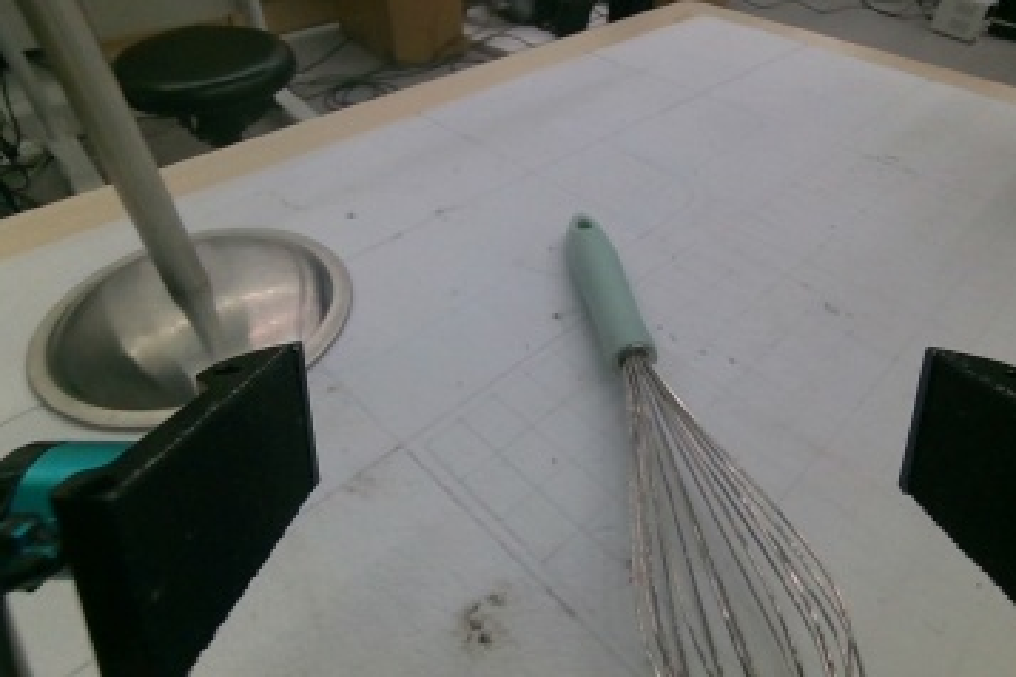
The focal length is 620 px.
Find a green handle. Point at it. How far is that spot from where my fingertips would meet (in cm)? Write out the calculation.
Where the fingertips would meet: pixel (599, 376), depth ≈ 11.4 cm
Green handle: pixel (593, 263), depth ≈ 31.8 cm
Ahead = object depth − fingertip depth = 31.8 − 11.4 = 20.4 cm
Right of the fingertips ≈ 1.4 cm
Down from the fingertips ≈ -4.5 cm
Straight-line distance = √(ahead² + right² + down²) = √(20.4² + 1.4² + (-4.5)²) = 20.9 cm
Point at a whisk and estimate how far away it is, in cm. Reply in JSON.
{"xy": [741, 604], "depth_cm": 21.3}
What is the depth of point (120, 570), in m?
0.052
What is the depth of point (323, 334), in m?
0.299
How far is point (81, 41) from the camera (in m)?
0.217
